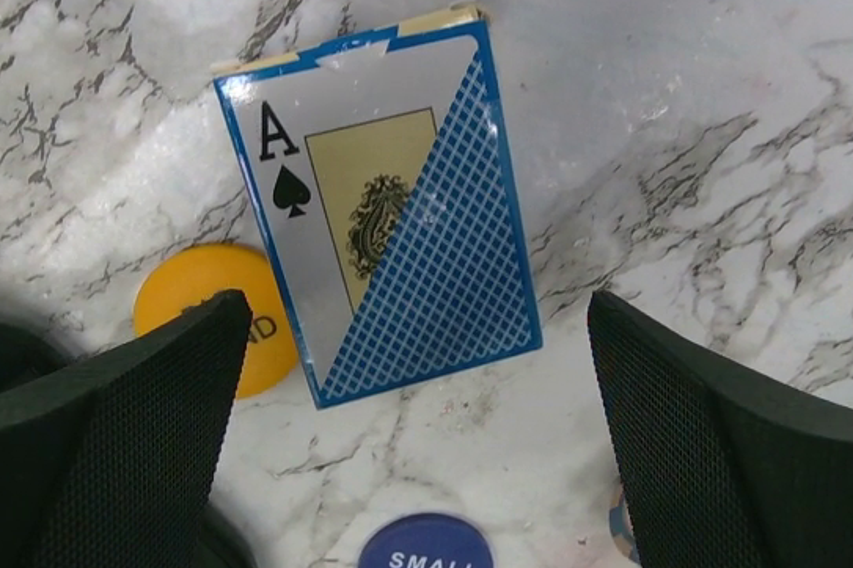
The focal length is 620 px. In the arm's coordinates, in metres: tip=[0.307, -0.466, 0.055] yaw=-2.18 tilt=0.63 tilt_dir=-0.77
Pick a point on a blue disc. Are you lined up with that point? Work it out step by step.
Blue disc: at (428, 554)
Spot straight below the gripper: (414, 287)
Gap right in the picture: about 0.005 m
Gap up in the picture: about -0.109 m
Picture right, in the arm's axes = (cos(yaw), sin(yaw)) = (cos(-2.18), sin(-2.18)) = (-0.572, -0.820)
Picture up, in the arm's axes = (-sin(yaw), cos(yaw)) = (0.820, -0.572)
Move = gap right * picture right + gap up * picture up = 0.005 * (-0.572, -0.820) + (-0.109) * (0.820, -0.572) = (-0.092, 0.058) m
Target = tip + move = (0.307, -0.466) + (-0.092, 0.058) = (0.215, -0.408) m
Length of the move = sqrt((-0.092)^2 + 0.058^2) = 0.109 m
Lined up (within 0.02 m)? 0.109 >= 0.02, so no
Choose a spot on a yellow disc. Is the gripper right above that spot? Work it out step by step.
Yellow disc: at (190, 276)
Spot straight below the gripper: (414, 287)
Gap right in the picture: about -0.062 m
Gap up in the picture: about -0.003 m
Picture right, in the arm's axes = (cos(yaw), sin(yaw)) = (cos(-2.18), sin(-2.18)) = (-0.572, -0.820)
Picture up, in the arm's axes = (-sin(yaw), cos(yaw)) = (0.820, -0.572)
Move = gap right * picture right + gap up * picture up = -0.062 * (-0.572, -0.820) + (-0.003) * (0.820, -0.572) = (0.033, 0.053) m
Target = tip + move = (0.307, -0.466) + (0.033, 0.053) = (0.340, -0.413) m
Length of the move = sqrt(0.033^2 + 0.053^2) = 0.062 m
Lined up (within 0.02 m)? 0.062 >= 0.02, so no
